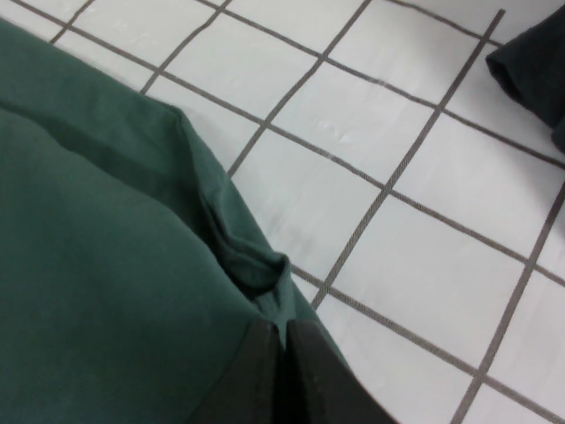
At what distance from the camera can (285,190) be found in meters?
0.183

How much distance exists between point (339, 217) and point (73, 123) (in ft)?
0.335

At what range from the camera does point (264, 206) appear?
0.591 feet

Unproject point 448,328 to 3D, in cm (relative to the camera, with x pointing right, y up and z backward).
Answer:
(4.8, -3.4, -15.7)

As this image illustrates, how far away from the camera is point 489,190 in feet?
0.591

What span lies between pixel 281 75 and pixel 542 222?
108 millimetres

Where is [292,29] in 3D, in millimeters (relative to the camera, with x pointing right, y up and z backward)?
(4, 76, -226)

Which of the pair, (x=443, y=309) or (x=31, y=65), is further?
(x=31, y=65)

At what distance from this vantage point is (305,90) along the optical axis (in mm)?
208

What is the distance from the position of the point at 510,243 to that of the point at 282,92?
9.8 centimetres

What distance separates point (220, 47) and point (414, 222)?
10.9 centimetres

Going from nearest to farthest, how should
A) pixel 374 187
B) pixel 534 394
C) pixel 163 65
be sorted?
pixel 534 394
pixel 374 187
pixel 163 65

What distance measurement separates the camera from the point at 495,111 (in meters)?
0.199

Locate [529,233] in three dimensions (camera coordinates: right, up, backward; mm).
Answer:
(78, -7, -172)

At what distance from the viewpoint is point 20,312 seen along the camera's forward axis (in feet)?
0.507

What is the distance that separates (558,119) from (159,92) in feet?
0.475

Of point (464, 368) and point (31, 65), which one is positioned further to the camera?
point (31, 65)

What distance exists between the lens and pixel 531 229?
0.567 ft

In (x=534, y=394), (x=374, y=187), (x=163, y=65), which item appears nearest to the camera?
(x=534, y=394)

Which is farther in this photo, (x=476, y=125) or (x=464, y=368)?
(x=476, y=125)

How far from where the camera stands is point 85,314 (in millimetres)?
154

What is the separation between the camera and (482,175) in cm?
18.4
